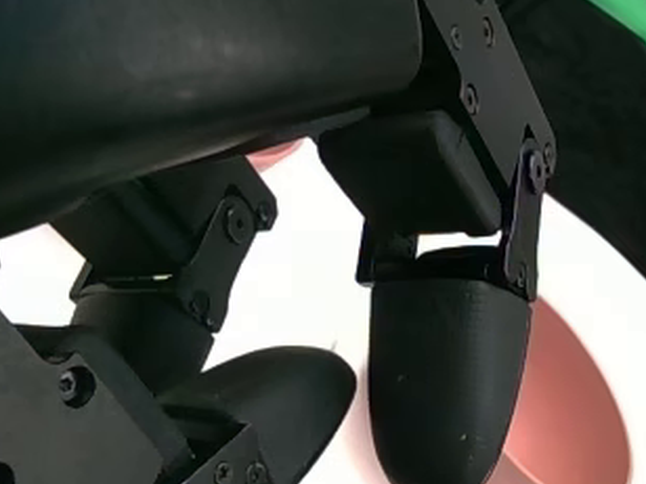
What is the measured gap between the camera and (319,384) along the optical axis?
12.8cm

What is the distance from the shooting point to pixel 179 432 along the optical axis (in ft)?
0.337

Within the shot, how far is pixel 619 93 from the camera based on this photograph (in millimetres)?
871

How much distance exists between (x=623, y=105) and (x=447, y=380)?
81.9 centimetres

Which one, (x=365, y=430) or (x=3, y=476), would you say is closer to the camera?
(x=3, y=476)

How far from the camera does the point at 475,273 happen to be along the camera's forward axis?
13.6 cm

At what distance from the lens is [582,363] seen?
15.06 inches

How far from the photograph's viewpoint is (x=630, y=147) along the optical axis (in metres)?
0.889

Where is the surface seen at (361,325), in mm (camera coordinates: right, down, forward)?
(18, 38, 376)

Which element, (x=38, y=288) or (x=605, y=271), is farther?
(x=605, y=271)

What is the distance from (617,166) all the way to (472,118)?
0.837 m

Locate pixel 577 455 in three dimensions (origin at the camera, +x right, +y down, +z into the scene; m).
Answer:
(0.115, 0.097, 0.360)

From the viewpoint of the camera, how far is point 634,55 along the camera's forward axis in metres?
0.855

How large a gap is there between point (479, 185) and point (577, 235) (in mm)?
537

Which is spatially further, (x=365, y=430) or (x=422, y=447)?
(x=365, y=430)

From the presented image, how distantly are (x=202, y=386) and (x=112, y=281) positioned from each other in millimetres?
29

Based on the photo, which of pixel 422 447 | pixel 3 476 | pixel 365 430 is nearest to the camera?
pixel 3 476

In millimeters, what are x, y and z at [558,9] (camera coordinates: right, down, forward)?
(245, -241, 851)

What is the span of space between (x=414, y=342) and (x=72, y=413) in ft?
0.215

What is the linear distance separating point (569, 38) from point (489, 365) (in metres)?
0.798

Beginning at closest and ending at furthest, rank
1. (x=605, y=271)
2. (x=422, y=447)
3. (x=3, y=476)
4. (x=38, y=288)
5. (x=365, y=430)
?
1. (x=3, y=476)
2. (x=422, y=447)
3. (x=38, y=288)
4. (x=365, y=430)
5. (x=605, y=271)

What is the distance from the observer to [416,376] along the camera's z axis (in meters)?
0.138

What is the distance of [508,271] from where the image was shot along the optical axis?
13.6 centimetres
